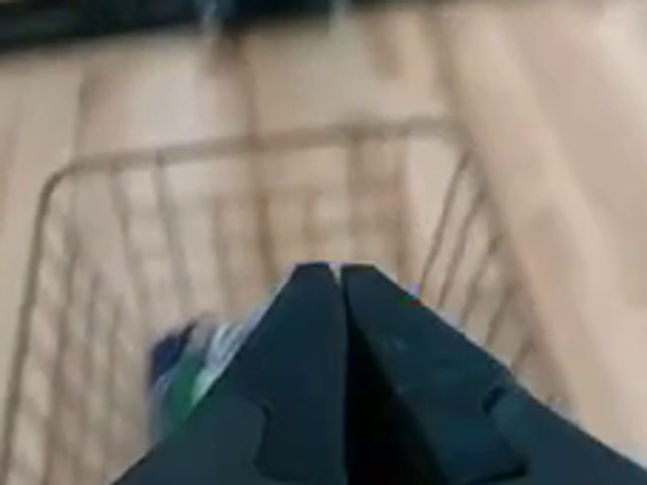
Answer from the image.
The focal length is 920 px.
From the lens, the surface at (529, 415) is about 2.9 in away.
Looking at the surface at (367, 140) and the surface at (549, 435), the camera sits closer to the surface at (549, 435).
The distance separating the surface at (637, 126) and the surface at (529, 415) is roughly 24.7 in.
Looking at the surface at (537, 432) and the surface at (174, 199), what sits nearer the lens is the surface at (537, 432).
